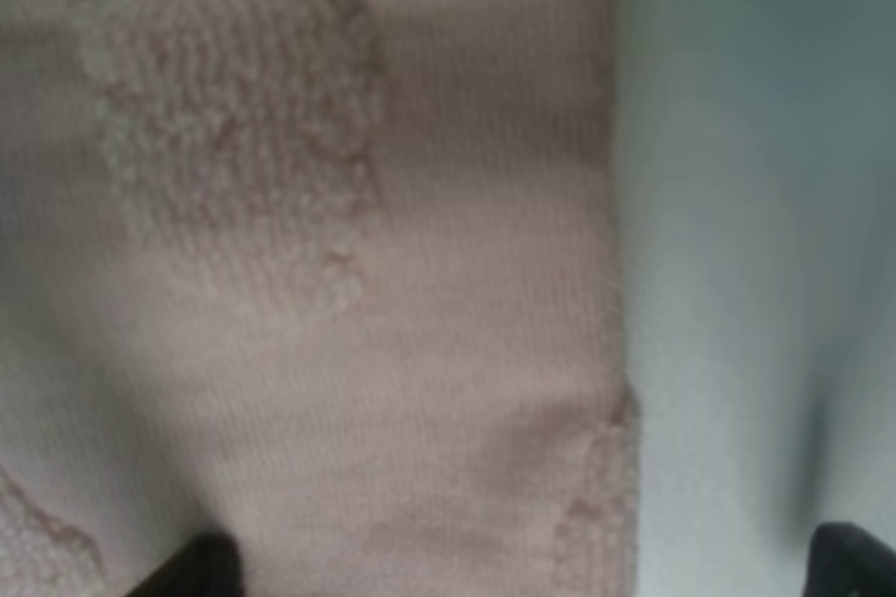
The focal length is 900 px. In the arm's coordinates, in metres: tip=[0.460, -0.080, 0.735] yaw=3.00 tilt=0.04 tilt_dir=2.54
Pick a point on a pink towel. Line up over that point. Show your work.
Pink towel: at (374, 355)
Going straight down, the gripper lands at: (510, 553)
Gap right in the image ~ -0.018 m
Gap up in the image ~ 0.031 m
Image right, in the arm's axes = (cos(yaw), sin(yaw)) = (cos(3.00), sin(3.00)) = (-0.990, 0.141)
Image up, in the arm's axes = (-sin(yaw), cos(yaw)) = (-0.141, -0.990)
Move = gap right * image right + gap up * image up = -0.018 * (-0.990, 0.141) + 0.031 * (-0.141, -0.990) = (0.013, -0.033) m
Target = tip + move = (0.460, -0.080) + (0.013, -0.033) = (0.473, -0.113) m
Length of the move = sqrt(0.013**2 + (-0.033)**2) = 0.035 m
Lined up before the move (within 0.02 m)? 0.035 >= 0.02, so no
